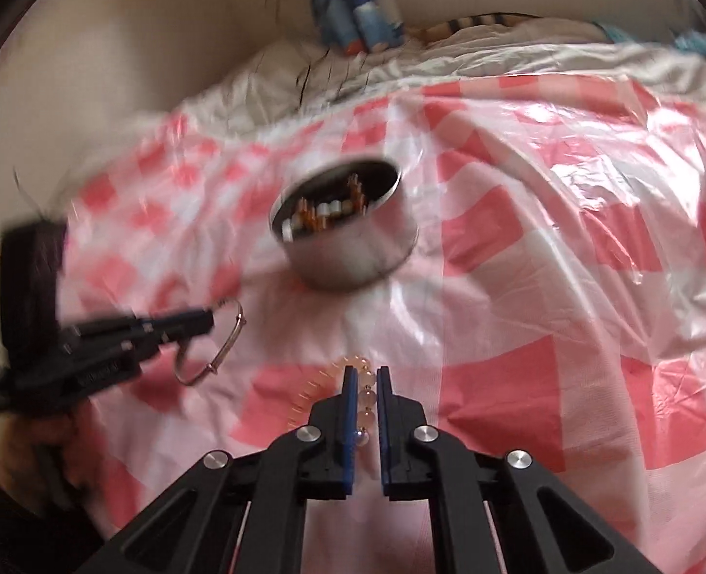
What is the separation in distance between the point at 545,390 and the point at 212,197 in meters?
0.43

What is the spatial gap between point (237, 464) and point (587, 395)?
112 millimetres

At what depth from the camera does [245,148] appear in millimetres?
480

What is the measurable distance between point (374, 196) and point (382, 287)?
2.98 inches

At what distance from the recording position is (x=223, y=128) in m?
0.60

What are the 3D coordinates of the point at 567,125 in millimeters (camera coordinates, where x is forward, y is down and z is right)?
(228, -182, 229)

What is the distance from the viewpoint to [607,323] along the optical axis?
0.10 meters

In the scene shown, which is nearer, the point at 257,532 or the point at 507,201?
the point at 257,532

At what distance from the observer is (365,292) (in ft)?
0.61

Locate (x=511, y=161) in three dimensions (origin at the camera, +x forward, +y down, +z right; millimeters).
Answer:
(194, -100, 121)

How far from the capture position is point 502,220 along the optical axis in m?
0.15

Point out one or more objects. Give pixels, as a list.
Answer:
- peach beaded bracelet (365, 395)

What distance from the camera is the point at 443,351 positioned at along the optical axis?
0.14 m

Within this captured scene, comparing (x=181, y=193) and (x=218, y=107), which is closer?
(x=181, y=193)

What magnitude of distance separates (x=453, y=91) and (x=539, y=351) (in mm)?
398

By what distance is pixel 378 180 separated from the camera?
214mm

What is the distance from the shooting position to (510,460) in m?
0.06

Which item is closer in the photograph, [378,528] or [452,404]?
[378,528]
